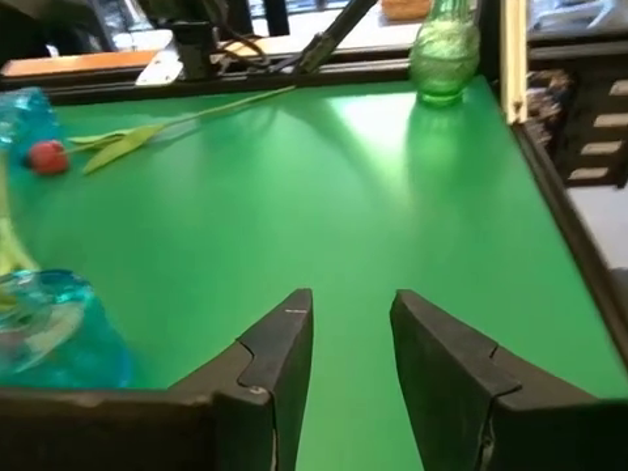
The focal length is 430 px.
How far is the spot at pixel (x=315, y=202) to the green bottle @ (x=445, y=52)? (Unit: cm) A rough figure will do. They're about 22 cm apart.
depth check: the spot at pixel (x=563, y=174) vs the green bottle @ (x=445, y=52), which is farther That would be the spot at pixel (x=563, y=174).
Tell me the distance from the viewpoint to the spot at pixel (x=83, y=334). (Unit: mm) 232 mm, roughly.
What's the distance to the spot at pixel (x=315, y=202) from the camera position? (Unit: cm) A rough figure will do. Somewhere near 40 cm.
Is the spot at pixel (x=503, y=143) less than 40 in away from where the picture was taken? Yep.
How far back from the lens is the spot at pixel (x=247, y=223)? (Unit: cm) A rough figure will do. Its depth is about 39 cm.
